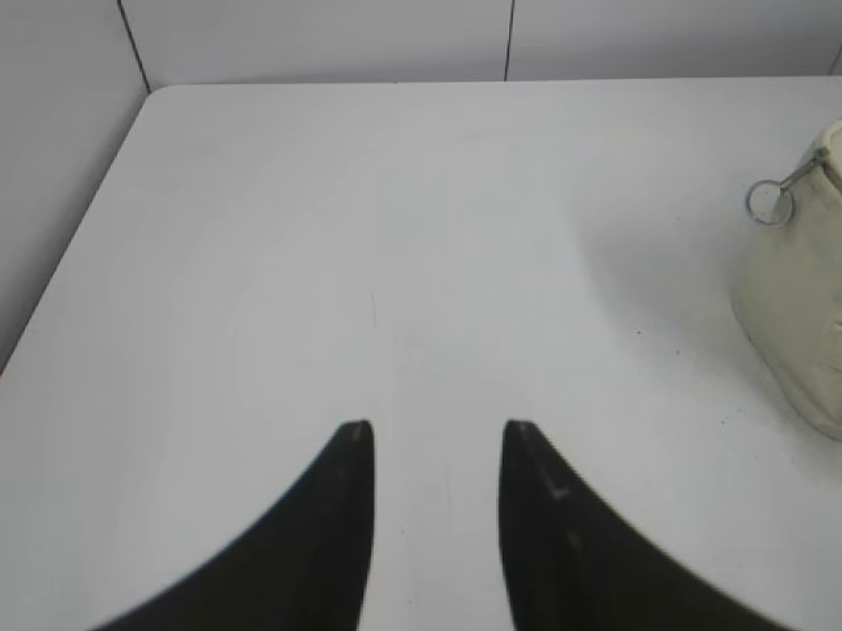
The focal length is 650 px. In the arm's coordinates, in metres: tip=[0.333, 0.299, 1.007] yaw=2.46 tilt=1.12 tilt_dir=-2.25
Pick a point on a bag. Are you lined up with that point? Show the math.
Bag: pixel (801, 296)
Going straight down, the gripper lands: below the picture
Gap right in the picture ≈ 0.222 m
Gap up in the picture ≈ 0.204 m
Picture right, in the arm's axes = (cos(yaw), sin(yaw)) = (cos(2.46), sin(2.46)) = (-0.777, 0.630)
Picture up, in the arm's axes = (-sin(yaw), cos(yaw)) = (-0.630, -0.777)
Move = gap right × picture right + gap up × picture up = 0.222 × (-0.777, 0.630) + 0.204 × (-0.630, -0.777) = (-0.301, -0.019) m
New position = tip + move = (0.333, 0.299) + (-0.301, -0.019) = (0.032, 0.280) m
Length of the move = √((-0.301)² + (-0.019)²) = 0.302 m
Lined up (within 0.02 m)? 0.302 ≥ 0.02, so no
